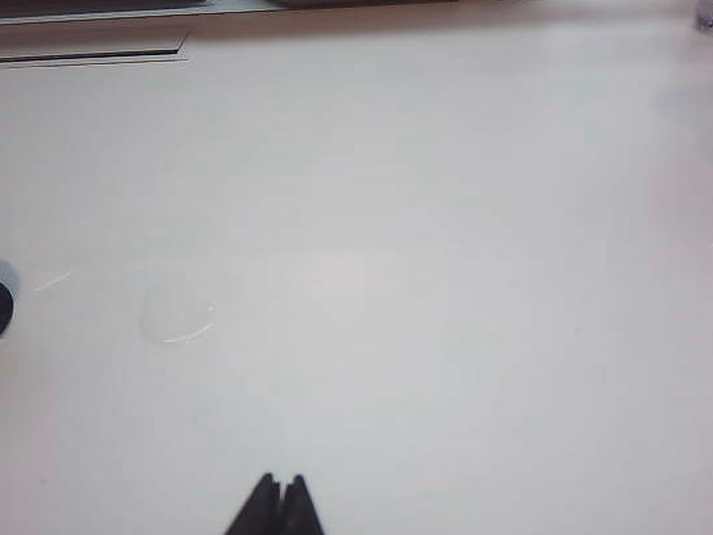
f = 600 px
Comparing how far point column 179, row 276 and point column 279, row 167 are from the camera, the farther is point column 279, row 167.
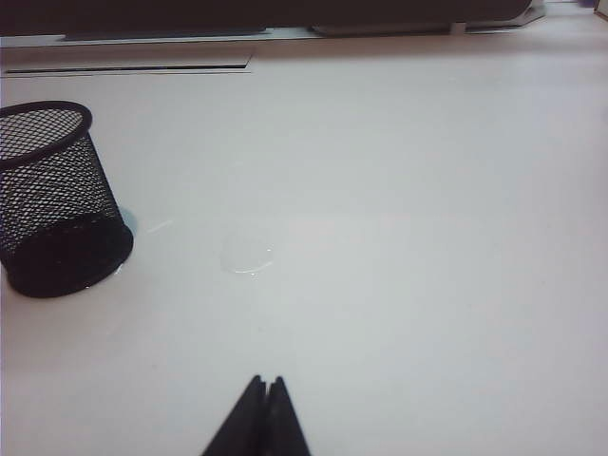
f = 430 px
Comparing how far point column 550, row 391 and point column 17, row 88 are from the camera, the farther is point column 17, row 88.
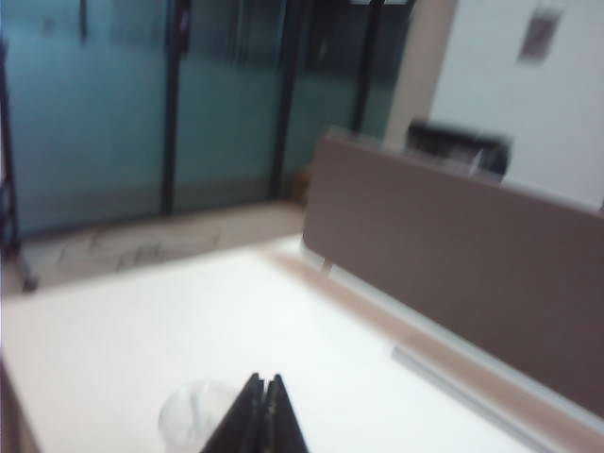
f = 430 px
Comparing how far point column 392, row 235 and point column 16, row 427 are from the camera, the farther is point column 392, row 235.
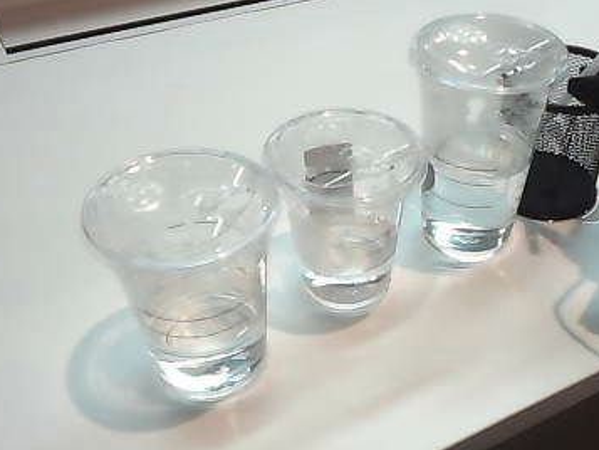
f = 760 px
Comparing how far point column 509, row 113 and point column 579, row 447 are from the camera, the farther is point column 579, row 447.
